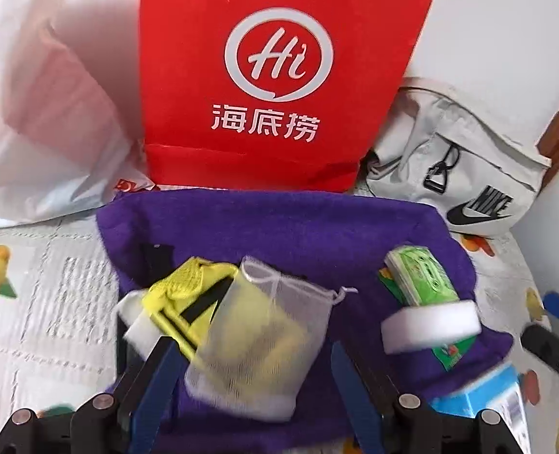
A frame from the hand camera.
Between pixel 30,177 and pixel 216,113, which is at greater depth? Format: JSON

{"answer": "pixel 216,113"}

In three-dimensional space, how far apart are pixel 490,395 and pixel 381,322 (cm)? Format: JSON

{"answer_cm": 13}

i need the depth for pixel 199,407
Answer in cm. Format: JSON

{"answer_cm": 17}

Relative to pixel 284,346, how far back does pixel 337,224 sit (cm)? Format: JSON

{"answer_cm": 12}

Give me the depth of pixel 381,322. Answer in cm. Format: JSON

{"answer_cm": 25}

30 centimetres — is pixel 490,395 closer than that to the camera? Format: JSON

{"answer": true}

